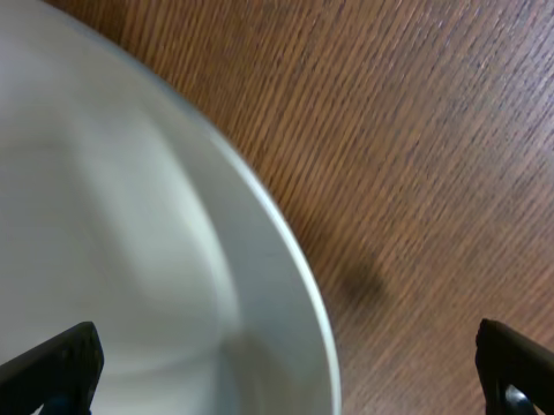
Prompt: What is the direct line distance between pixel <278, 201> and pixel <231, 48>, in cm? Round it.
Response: Roughly 5 centimeters.

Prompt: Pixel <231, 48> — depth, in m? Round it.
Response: Maybe 0.11 meters.

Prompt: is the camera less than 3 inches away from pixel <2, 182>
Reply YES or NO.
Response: NO.

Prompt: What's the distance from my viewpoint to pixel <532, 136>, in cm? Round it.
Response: I'd estimate 11 centimeters.

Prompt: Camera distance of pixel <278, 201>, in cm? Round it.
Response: 13 centimeters.

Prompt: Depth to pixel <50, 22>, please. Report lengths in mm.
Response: I'd estimate 116 millimeters.

